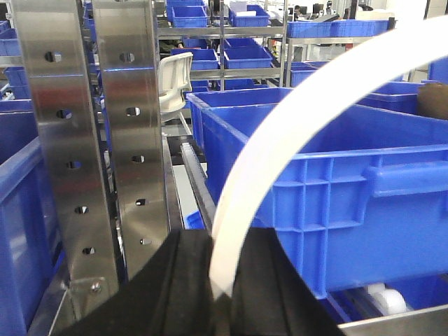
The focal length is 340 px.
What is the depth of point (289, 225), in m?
0.35
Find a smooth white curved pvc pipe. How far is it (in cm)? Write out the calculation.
Location: (300, 119)
Edges: (213, 244), (412, 24)
Span in the image = sqrt((412 - 213)^2 + (244 - 24)^2) = 297 px
True span: about 7.4 cm
Depth = focal length * true span / span in the image = 340 * 7.4 / 297 = 8.5 cm
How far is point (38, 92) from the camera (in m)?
0.29
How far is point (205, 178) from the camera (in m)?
0.70
